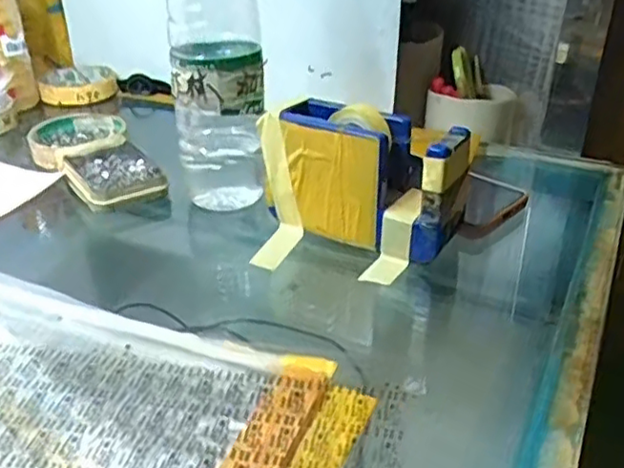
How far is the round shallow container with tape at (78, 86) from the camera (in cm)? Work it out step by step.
Edge pixels: (38, 89), (117, 80)
True size ≈ 9.1 cm
Size in the image = √((117 - 38)² + (89 - 80)²) = 80 px
Focal length ≈ 650 px
Distance from the camera = focal length × true size / size in the image = 650 × 9.1 / 80 = 73.9 cm
